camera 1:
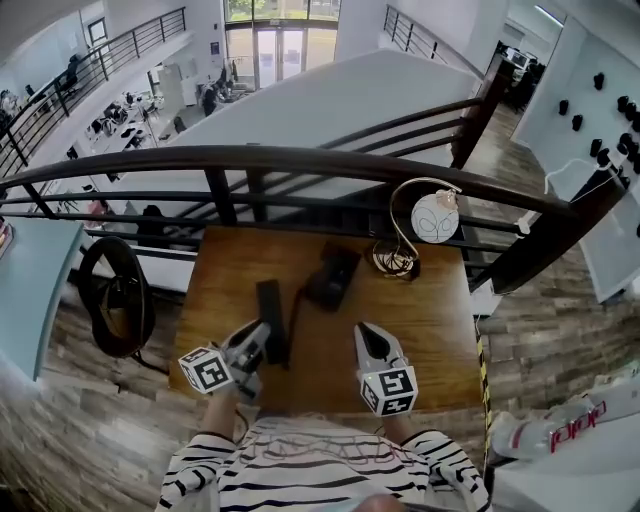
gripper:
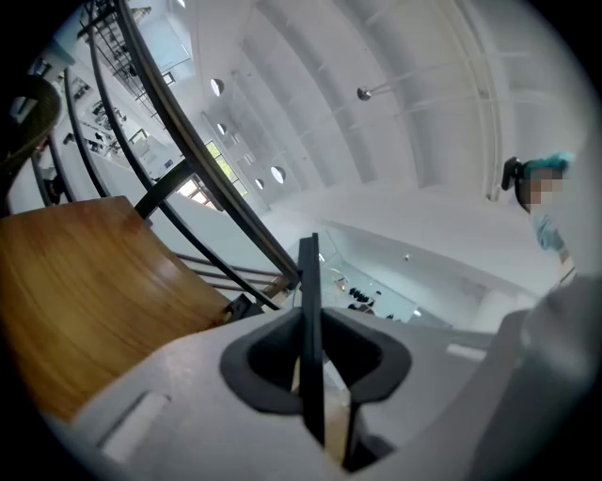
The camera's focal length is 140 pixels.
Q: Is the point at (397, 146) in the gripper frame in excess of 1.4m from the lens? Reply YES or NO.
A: YES
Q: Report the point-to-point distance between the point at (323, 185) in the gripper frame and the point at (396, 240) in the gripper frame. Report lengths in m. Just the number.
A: 3.70
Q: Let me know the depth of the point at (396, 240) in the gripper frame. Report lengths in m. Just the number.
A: 1.77
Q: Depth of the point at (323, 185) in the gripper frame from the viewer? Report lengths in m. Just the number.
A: 4.85
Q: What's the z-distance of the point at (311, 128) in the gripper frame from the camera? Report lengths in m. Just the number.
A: 3.48
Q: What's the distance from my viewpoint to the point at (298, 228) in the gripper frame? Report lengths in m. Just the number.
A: 4.08
